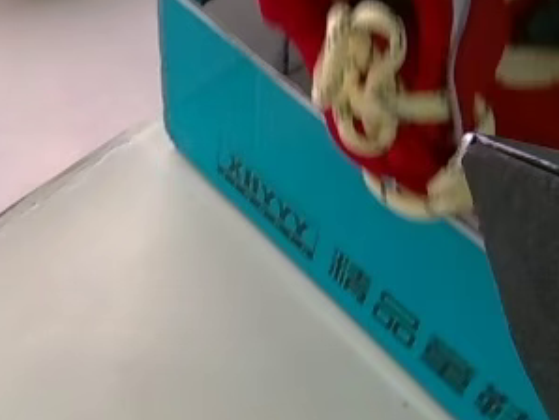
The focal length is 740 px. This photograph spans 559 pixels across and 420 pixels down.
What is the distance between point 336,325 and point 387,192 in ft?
0.283

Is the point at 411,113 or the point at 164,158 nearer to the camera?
the point at 411,113

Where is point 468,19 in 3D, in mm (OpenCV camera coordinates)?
(45, -46, 185)

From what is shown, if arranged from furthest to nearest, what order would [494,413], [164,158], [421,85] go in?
[164,158] → [494,413] → [421,85]

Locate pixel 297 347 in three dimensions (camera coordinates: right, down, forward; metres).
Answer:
(0.006, 0.050, 0.284)

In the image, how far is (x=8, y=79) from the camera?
0.356m

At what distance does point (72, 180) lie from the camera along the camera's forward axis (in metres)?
0.322

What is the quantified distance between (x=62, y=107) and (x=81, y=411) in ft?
0.490

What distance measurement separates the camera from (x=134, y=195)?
31.9 centimetres

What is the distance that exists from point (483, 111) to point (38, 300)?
0.181 m

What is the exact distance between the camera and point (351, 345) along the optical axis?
286 mm

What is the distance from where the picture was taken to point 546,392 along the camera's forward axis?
91 millimetres

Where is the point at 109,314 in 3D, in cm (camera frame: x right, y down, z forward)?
(-6.5, 4.0, 28.6)

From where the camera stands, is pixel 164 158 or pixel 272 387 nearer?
pixel 272 387

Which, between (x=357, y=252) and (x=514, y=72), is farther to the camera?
(x=357, y=252)

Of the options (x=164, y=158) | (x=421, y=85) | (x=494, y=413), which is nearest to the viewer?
(x=421, y=85)

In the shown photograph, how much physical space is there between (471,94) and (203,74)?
0.115 meters

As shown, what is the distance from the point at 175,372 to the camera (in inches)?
10.83

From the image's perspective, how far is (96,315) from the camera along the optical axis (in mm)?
285

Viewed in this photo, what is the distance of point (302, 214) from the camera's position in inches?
10.86

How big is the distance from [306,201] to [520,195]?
0.576 ft

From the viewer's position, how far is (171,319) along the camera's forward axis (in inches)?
11.32
